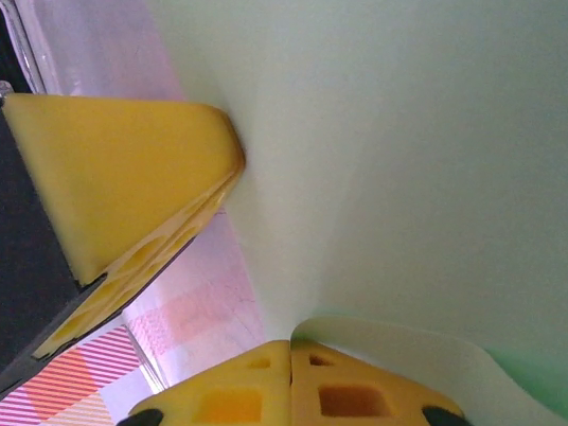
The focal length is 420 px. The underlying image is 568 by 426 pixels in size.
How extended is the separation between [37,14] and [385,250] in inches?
11.21

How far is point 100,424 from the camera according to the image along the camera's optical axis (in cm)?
69.4

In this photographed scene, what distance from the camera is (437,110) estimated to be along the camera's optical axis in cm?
4.9

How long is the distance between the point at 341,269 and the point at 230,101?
0.141 ft

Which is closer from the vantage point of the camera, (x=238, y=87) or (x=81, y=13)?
(x=238, y=87)

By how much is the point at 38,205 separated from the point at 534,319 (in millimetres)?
74

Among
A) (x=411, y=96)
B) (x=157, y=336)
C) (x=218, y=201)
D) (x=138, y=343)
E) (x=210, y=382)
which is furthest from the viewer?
(x=138, y=343)

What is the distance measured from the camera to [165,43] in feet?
0.353

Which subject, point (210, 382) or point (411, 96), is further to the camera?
point (210, 382)

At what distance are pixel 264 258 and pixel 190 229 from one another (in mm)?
20

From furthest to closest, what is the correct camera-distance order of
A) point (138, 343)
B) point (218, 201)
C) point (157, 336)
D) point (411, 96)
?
point (138, 343) > point (157, 336) > point (218, 201) > point (411, 96)

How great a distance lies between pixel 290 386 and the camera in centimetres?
7.0

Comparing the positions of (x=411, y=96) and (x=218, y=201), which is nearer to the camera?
(x=411, y=96)

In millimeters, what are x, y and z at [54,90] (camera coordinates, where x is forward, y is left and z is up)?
(327, 182, 97)

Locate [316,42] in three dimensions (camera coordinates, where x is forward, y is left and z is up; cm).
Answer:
(6.1, -0.5, 2.5)

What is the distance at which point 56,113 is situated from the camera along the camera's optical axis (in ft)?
0.226

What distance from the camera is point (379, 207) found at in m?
0.063

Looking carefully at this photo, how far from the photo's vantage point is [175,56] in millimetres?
106

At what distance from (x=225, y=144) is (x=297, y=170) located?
1.9 cm

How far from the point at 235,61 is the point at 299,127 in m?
0.021

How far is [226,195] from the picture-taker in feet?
0.341

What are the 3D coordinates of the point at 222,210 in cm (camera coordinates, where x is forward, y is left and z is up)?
(11.8, 1.8, 0.1)

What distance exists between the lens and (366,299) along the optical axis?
75 mm
